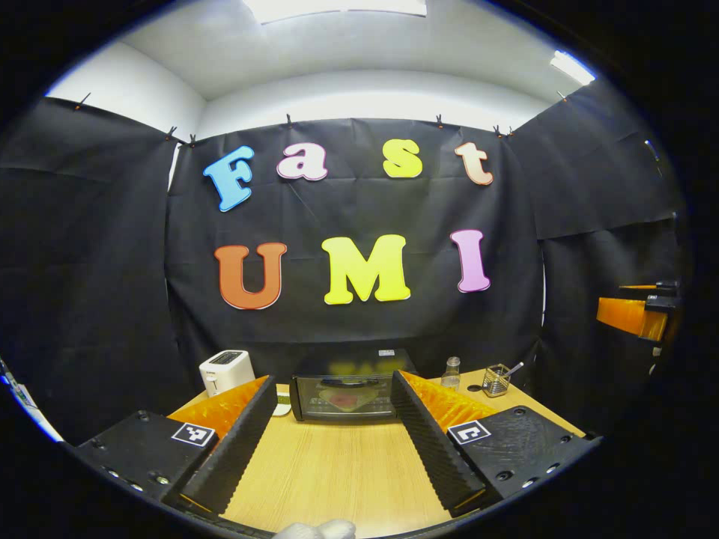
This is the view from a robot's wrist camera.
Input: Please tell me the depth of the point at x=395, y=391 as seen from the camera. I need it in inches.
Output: The estimated depth of the point at x=395, y=391 from the camera is 5.3in.
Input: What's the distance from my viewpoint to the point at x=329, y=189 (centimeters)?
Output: From where the picture was taken, the point at x=329, y=189 is about 90.2cm away.
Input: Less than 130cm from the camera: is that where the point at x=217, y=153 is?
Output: yes
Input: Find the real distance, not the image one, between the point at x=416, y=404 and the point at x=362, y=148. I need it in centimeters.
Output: Measured in 3D, the distance from the point at x=416, y=404 to the point at x=362, y=148 is 106.7cm.
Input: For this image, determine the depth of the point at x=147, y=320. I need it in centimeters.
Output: The range from the camera to the point at x=147, y=320 is 60.3cm.
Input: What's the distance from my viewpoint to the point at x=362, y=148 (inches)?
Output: The point at x=362, y=148 appears at a camera distance of 36.4in.
